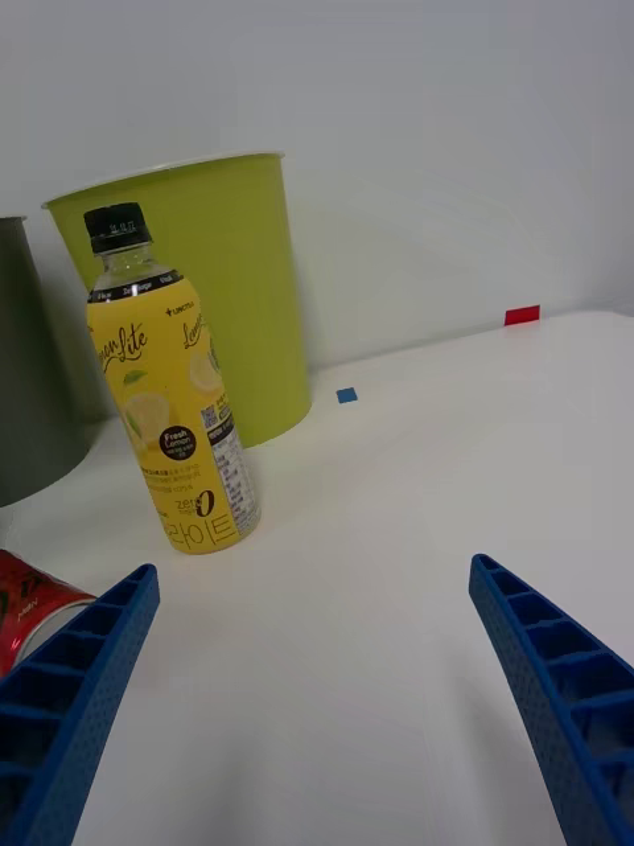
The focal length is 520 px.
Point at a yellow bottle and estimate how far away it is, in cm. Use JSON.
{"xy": [177, 398], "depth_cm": 28.5}
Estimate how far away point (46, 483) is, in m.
0.475
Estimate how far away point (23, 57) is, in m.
0.468
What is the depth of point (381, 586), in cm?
27.2
